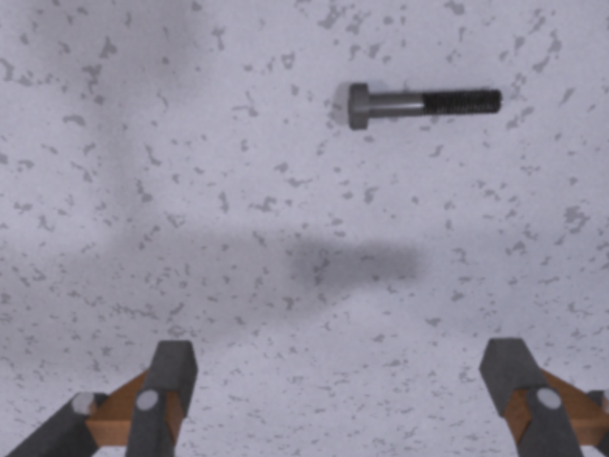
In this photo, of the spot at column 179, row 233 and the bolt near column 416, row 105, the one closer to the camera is the bolt near column 416, row 105.
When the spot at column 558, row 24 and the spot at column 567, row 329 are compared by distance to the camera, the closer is the spot at column 558, row 24.
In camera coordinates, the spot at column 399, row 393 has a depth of 23.5 cm.
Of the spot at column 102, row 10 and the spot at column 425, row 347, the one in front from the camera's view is the spot at column 102, row 10.
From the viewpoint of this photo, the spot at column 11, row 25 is 12.5 cm away.
